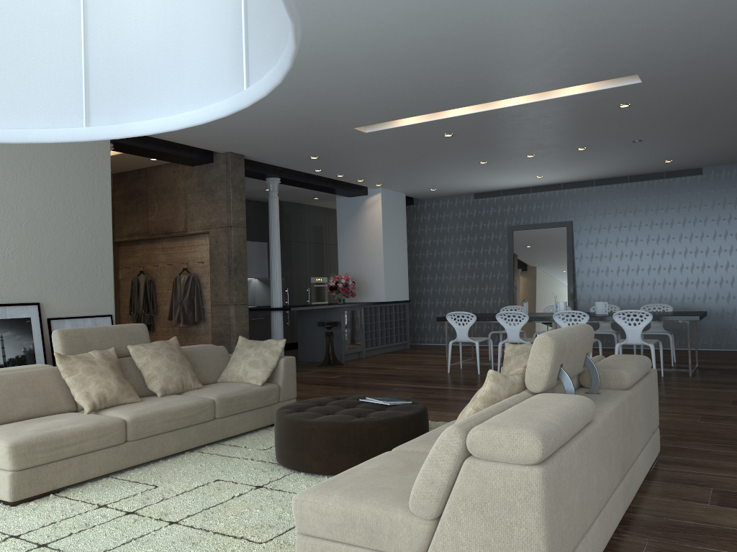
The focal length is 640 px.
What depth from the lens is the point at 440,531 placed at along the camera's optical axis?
84.7 inches

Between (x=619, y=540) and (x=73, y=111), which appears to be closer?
(x=73, y=111)

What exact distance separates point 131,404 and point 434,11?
344 cm

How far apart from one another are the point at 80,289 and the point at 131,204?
315cm

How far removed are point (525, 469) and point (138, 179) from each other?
8.33 m

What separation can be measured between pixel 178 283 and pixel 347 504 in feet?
22.6

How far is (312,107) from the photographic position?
6.37 m

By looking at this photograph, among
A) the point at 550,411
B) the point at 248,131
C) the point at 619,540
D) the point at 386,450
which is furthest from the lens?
the point at 248,131

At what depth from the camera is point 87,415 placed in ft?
13.7

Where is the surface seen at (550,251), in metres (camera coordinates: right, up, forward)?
(3.33, 0.44, 11.68)

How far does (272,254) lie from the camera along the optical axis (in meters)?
9.61

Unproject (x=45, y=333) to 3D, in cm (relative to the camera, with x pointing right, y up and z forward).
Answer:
(-304, -55, 601)

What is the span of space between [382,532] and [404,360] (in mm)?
8082

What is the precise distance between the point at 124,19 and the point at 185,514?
3.01m

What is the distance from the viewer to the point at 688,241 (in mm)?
10561

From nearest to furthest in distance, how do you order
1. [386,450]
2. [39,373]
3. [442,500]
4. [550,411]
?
[442,500] < [550,411] < [386,450] < [39,373]

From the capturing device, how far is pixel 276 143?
25.7 ft

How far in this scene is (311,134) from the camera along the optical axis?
7437mm

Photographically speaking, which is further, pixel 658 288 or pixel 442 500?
pixel 658 288

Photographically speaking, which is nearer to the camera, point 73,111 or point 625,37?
point 73,111

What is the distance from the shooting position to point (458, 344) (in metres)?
12.7

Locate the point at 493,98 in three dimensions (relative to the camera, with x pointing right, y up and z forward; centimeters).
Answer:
(123, 174, 627)

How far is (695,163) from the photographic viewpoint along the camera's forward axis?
1010cm
